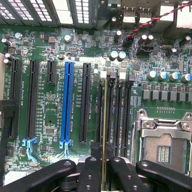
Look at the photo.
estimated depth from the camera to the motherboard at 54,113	185 millimetres
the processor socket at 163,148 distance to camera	187 millimetres
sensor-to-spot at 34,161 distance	168 millimetres
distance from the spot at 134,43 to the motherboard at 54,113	127 millimetres
